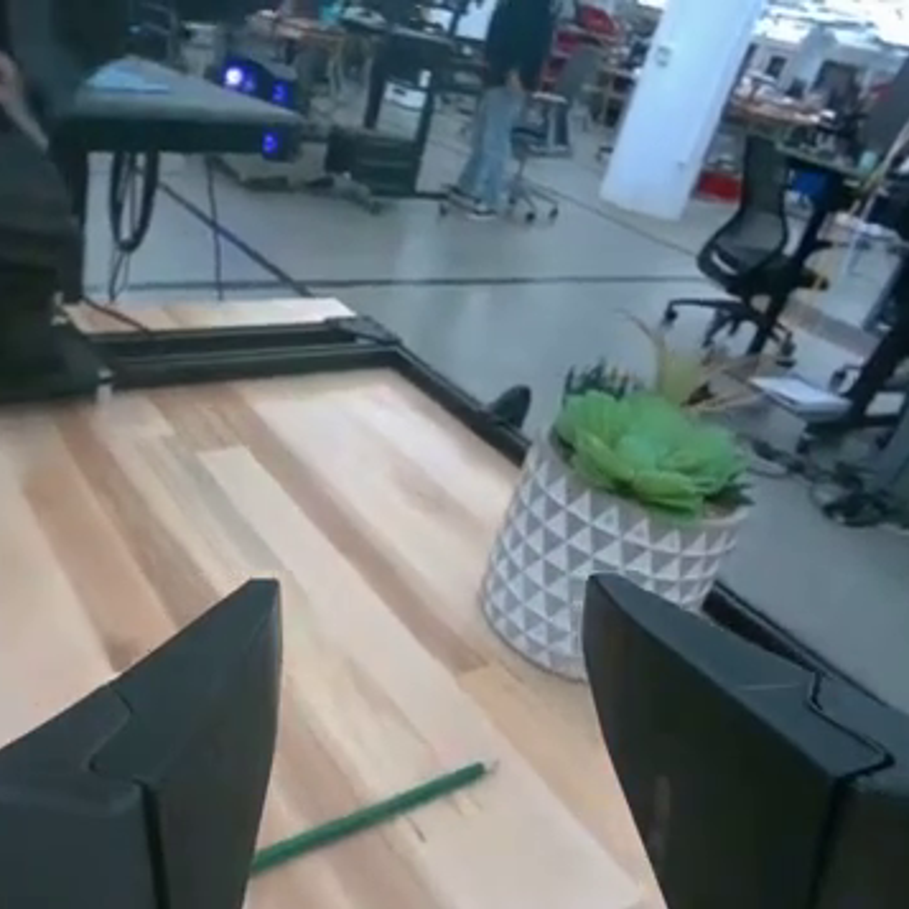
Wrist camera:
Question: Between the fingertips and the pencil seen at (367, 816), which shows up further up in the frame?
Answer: the fingertips

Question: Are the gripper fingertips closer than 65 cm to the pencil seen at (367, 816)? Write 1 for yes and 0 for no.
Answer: 1

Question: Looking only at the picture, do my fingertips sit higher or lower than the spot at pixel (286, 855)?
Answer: higher

